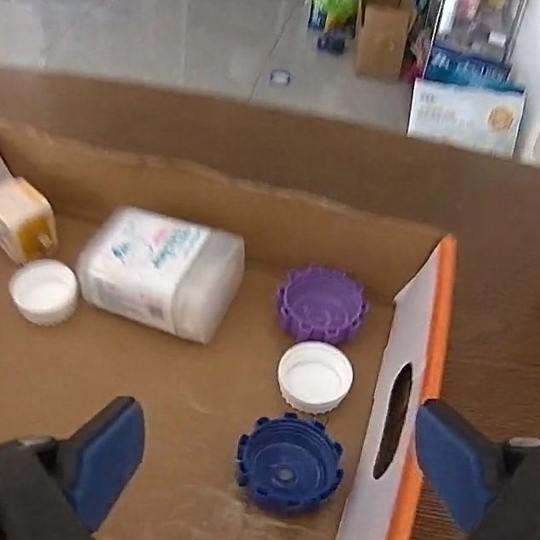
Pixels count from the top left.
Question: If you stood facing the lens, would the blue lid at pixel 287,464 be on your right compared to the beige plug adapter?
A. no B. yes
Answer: A

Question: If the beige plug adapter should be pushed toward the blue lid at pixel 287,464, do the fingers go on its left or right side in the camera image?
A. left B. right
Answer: A

